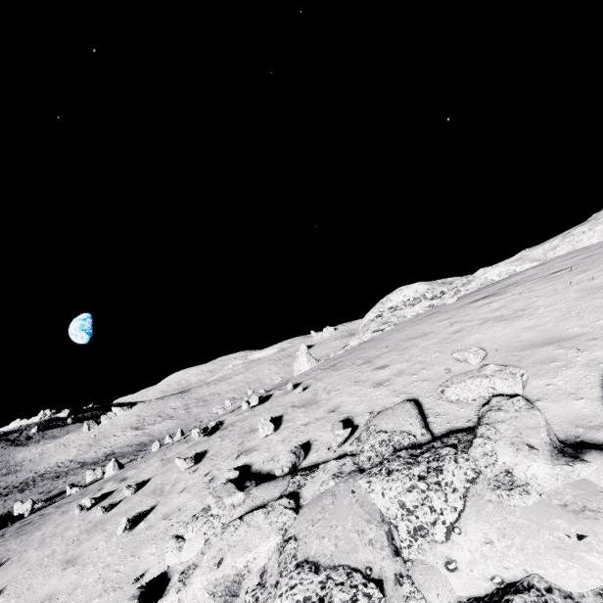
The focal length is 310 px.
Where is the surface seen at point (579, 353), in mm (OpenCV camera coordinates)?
(4629, 897, 5286)

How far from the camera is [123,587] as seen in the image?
16.4ft

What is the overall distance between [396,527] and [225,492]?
3.23 metres

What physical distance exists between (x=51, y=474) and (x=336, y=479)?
62435 millimetres

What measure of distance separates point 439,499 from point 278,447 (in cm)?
441

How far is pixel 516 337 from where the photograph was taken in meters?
6.90

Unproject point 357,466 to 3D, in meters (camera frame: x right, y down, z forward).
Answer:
(0.85, 2.53, 4.76)

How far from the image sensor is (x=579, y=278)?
835cm

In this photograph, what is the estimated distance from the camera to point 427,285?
18089mm

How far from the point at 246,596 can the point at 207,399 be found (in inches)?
2762

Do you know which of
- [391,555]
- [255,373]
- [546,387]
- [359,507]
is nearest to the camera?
[391,555]

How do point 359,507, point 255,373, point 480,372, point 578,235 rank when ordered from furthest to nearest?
point 255,373
point 578,235
point 480,372
point 359,507

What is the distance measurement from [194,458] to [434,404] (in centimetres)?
642

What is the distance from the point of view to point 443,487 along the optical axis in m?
3.55

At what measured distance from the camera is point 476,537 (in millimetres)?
3000

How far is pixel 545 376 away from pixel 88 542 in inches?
393

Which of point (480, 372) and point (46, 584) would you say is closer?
point (480, 372)

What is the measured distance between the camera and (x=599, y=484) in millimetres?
2945

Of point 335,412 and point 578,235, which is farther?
point 578,235

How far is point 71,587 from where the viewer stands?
18.5 ft

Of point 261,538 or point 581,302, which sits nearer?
point 261,538

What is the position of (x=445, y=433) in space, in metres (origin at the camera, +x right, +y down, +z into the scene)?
(2.29, 2.11, 5.00)

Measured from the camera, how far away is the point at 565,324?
253 inches
